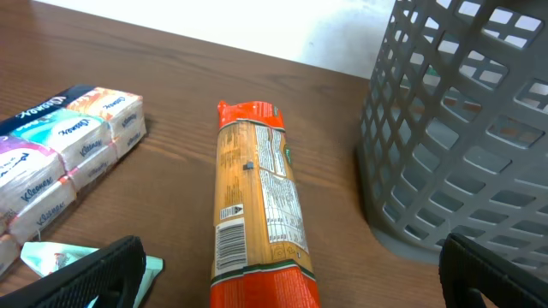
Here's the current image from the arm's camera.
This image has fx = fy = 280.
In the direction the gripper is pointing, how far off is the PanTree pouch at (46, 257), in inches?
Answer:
That'd be 2.2 inches.
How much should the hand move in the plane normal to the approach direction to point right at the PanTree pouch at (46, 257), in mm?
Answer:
It's 145 millimetres left and 63 millimetres down in the gripper's frame.
